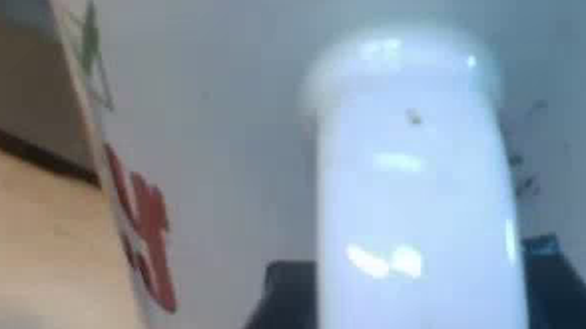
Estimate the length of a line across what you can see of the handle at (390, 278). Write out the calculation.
True size ~ 1.5 cm
Edges: (319, 282), (520, 272)
Size in pixels = sqrt((520 - 319)**2 + (282 - 272)**2) = 201 px
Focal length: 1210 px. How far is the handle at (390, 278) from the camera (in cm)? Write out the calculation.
Depth = focal length * true size / size in pixels = 1210 * 1.5 / 201 = 9.0 cm
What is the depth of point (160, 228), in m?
0.149
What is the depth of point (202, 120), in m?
0.133
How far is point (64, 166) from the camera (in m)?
0.343
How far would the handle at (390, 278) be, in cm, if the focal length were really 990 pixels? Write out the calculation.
Depth = focal length * true size / size in pixels = 990 * 1.5 / 201 = 7.4 cm
